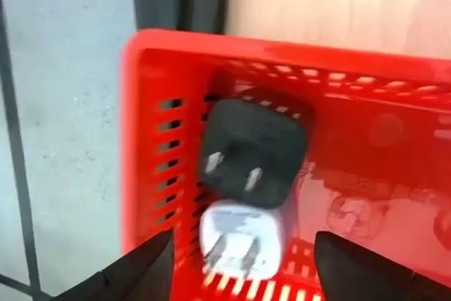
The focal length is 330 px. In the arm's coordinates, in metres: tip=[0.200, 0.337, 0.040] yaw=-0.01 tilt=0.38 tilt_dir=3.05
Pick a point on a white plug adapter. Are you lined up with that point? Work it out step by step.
White plug adapter: at (243, 234)
Where the gripper would land: (244, 240)
Offset right in the image ~ 0.000 m
Offset up in the image ~ 0.002 m
Image right, in the arm's axes = (cos(yaw), sin(yaw)) = (cos(-0.01), sin(-0.01)) = (1.000, -0.010)
Image up, in the arm's axes = (-sin(yaw), cos(yaw)) = (0.010, 1.000)
Move = offset right * image right + offset up * image up = 0.000 * (1.000, -0.010) + 0.002 * (0.010, 1.000) = (0.000, 0.002) m
Target = tip + move = (0.200, 0.337) + (0.000, 0.002) = (0.200, 0.339) m
Distance to move = sqrt(0.000**2 + 0.002**2) = 0.002 m
Lined up (within 0.02 m)? 0.002 < 0.02, so yes
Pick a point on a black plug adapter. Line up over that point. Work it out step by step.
Black plug adapter: at (250, 152)
Where the gripper would land: (244, 240)
Offset right in the image ~ 0.002 m
Offset up in the image ~ 0.030 m
Image right, in the arm's axes = (cos(yaw), sin(yaw)) = (cos(-0.01), sin(-0.01)) = (1.000, -0.010)
Image up, in the arm's axes = (-sin(yaw), cos(yaw)) = (0.010, 1.000)
Move = offset right * image right + offset up * image up = 0.002 * (1.000, -0.010) + 0.030 * (0.010, 1.000) = (0.002, 0.030) m
Target = tip + move = (0.200, 0.337) + (0.002, 0.030) = (0.202, 0.367) m
Distance to move = sqrt(0.002**2 + 0.030**2) = 0.030 m
Lined up to begin with (within 0.02 m)? 0.030 >= 0.02, so no
